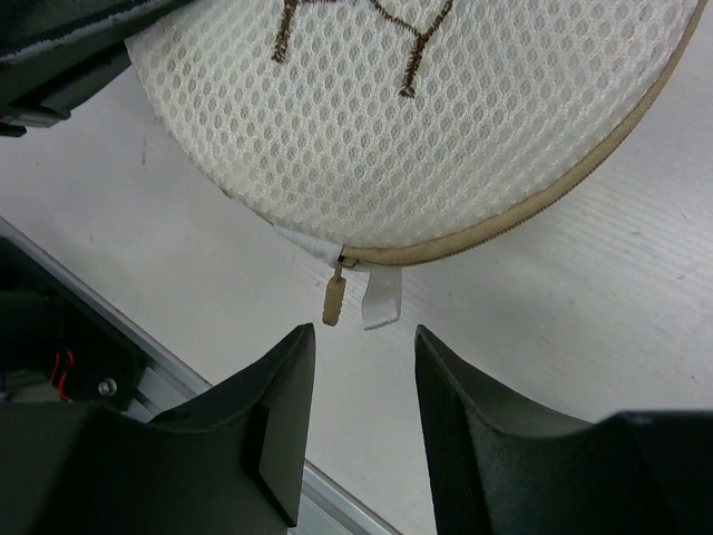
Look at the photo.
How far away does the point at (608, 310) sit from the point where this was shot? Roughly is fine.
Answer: 9 inches
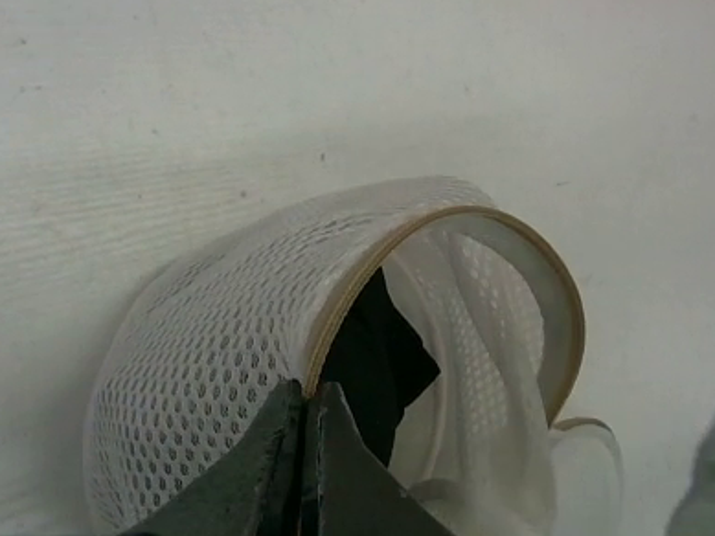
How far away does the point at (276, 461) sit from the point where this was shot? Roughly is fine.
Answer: 4 inches
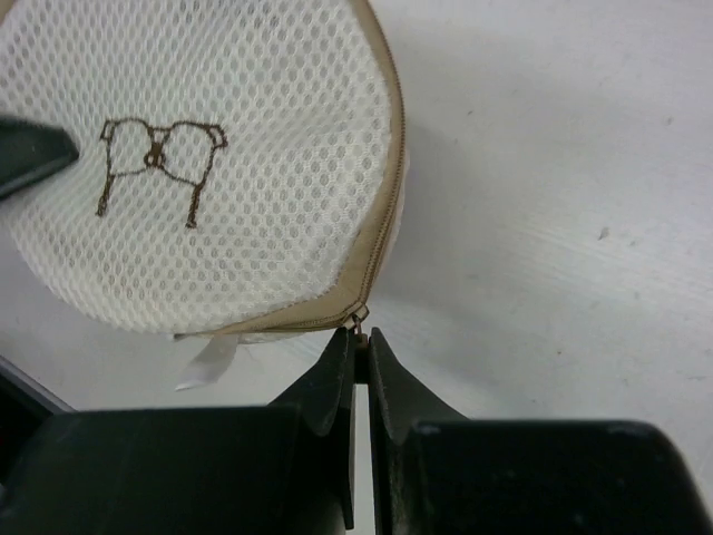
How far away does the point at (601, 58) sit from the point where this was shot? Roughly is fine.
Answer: 9 inches
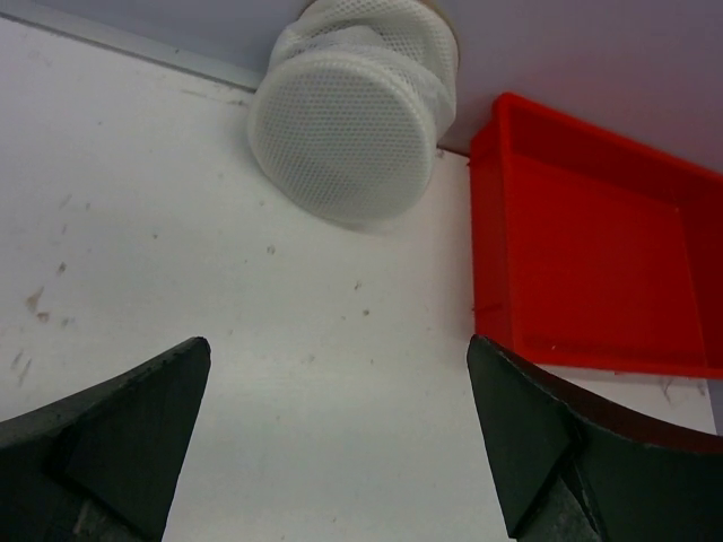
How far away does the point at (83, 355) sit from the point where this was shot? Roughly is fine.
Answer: 13 inches
